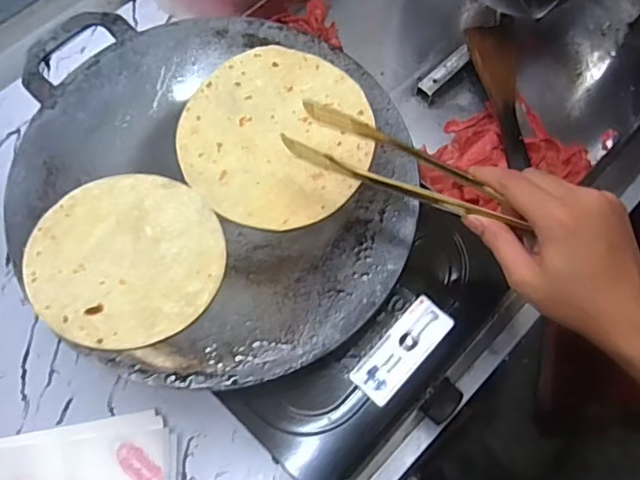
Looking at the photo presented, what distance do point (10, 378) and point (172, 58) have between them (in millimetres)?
356

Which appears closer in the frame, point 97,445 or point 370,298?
point 370,298

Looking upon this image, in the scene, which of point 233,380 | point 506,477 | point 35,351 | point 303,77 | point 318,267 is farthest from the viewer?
point 506,477

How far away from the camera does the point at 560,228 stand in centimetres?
31.9

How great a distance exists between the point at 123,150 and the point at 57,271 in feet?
0.40

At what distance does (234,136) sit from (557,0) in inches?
13.71

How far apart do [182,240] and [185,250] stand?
10mm

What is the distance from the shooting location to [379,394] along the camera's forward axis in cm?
44.1

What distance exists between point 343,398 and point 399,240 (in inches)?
5.59

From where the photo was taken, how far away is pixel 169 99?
50.7 cm

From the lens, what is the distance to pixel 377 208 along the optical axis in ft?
1.51

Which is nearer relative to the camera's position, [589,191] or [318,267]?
[589,191]

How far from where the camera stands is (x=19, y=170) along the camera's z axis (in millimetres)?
469

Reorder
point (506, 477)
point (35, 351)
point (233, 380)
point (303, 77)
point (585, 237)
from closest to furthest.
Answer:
point (585, 237), point (233, 380), point (303, 77), point (35, 351), point (506, 477)

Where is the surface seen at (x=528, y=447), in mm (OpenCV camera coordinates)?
(625, 621, 1546)

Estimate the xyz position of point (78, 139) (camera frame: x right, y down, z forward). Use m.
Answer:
(-0.211, -0.087, 0.488)

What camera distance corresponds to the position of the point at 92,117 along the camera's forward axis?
496mm

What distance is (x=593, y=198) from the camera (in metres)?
0.33

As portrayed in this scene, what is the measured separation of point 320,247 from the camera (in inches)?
17.91

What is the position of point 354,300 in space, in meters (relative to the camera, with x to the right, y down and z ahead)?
(0.028, 0.049, 0.428)

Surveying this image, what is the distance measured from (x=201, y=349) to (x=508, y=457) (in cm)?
140.9

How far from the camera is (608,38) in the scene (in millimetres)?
637

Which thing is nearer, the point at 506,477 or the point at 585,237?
the point at 585,237
